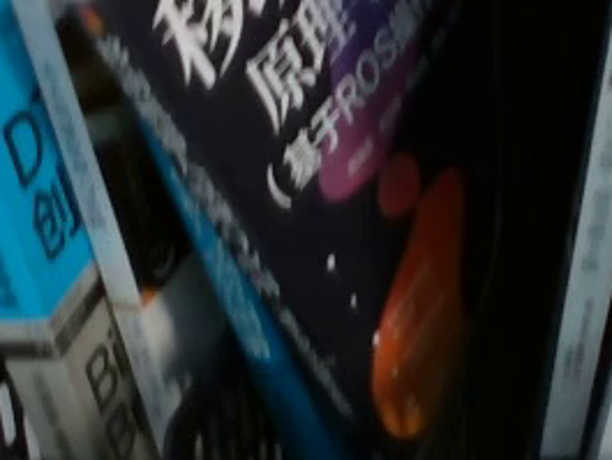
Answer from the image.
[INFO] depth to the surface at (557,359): 16.6 inches
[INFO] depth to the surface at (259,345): 18.0 inches
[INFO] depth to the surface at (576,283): 15.8 inches
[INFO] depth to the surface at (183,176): 15.7 inches
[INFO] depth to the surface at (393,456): 18.6 inches
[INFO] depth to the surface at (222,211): 15.9 inches
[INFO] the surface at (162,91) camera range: 14.8 inches
